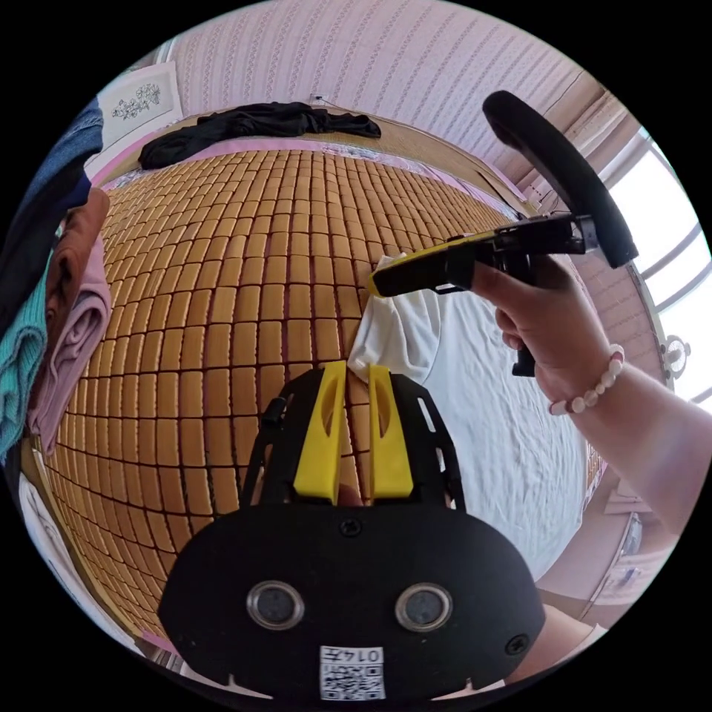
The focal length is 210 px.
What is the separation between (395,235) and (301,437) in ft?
0.889

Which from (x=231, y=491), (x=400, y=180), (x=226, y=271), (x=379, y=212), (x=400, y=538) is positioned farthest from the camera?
(x=400, y=180)

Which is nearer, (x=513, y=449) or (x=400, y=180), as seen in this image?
(x=513, y=449)

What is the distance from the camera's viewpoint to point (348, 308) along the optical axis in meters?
0.185

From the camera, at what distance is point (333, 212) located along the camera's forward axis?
0.741ft

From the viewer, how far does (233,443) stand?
129 mm

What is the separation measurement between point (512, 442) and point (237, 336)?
30.4cm

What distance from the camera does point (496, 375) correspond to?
0.717 ft

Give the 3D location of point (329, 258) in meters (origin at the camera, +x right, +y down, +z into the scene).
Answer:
(-0.030, -0.108, 0.198)

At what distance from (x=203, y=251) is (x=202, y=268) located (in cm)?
2.6

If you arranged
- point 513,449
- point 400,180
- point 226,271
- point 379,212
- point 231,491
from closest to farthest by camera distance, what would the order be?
point 231,491 < point 226,271 < point 513,449 < point 379,212 < point 400,180

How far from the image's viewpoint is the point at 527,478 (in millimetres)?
190

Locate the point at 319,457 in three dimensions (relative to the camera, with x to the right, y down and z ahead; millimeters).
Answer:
(-14, 33, 69)

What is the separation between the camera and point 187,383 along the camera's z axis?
13.0 cm

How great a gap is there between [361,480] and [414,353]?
11.7cm

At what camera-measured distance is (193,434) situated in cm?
12.1

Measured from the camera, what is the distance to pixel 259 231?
187 mm

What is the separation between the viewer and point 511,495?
17.6 centimetres

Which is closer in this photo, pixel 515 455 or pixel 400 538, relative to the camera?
pixel 400 538

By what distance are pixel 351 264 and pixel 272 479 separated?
0.204 metres

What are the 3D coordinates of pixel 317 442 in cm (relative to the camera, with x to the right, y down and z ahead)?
(-1.5, 2.9, 7.4)

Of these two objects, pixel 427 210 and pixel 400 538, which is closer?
pixel 400 538

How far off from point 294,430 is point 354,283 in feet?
0.526
